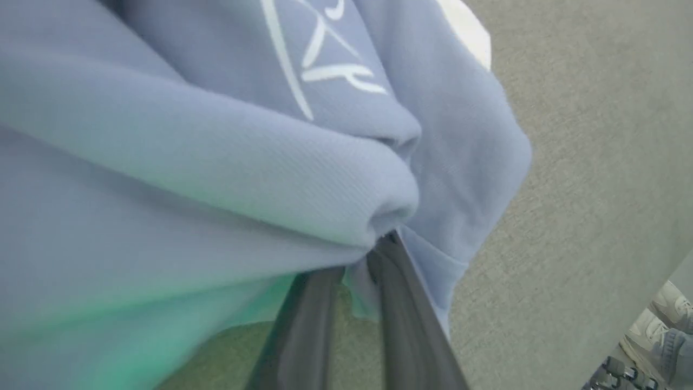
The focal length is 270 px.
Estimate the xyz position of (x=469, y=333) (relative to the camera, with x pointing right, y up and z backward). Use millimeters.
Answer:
(56, -67, -117)

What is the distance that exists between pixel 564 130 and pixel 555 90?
0.084 ft

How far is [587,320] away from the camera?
0.455ft

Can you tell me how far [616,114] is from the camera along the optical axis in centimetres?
17.0

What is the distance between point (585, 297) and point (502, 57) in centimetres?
14.3

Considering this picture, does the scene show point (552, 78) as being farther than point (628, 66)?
No

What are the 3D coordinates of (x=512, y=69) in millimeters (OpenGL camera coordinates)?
(97, 67, -150)

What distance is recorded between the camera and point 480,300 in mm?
121

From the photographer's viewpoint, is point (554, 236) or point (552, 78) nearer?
point (554, 236)

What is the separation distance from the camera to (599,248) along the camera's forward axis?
5.77 inches

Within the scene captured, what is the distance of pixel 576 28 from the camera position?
17.7cm

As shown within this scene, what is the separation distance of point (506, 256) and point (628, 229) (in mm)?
102

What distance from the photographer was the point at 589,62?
17.3 centimetres

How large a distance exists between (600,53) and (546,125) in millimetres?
93

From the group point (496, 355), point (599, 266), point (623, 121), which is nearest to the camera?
point (496, 355)

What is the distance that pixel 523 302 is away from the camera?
0.418ft

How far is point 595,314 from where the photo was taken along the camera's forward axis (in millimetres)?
141
